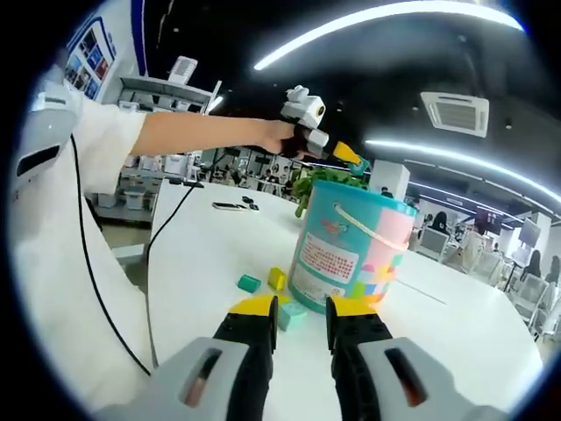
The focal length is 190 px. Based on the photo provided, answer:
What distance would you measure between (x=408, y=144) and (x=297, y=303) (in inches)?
170.34

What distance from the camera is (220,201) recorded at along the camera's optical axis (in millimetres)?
932

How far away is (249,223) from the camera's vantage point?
67.9 centimetres

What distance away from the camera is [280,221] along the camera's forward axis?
0.86 meters

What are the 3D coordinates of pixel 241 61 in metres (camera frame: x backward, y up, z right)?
(-2.265, 2.631, -0.928)

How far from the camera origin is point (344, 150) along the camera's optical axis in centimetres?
29.5

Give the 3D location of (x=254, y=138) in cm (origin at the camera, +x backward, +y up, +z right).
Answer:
(-33.3, 14.8, -7.9)

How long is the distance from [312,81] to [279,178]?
4.10 m

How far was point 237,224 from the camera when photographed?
2.065 ft

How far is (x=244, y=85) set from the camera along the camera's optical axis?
3.15 metres

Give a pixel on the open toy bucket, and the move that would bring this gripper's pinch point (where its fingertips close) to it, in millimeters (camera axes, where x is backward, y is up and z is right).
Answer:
(351, 254), offset (-115, -2, 66)

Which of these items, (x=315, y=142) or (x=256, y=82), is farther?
(x=256, y=82)

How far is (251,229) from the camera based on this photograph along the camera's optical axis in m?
0.61

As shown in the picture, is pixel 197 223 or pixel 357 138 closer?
pixel 197 223

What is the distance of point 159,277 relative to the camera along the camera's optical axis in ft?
0.72

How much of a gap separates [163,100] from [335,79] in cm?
281.2

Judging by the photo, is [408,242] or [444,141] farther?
[444,141]

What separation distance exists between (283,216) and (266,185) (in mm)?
6028

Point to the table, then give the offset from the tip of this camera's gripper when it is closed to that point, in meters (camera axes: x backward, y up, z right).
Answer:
[210, 254], offset (-0.231, -0.033, -0.192)
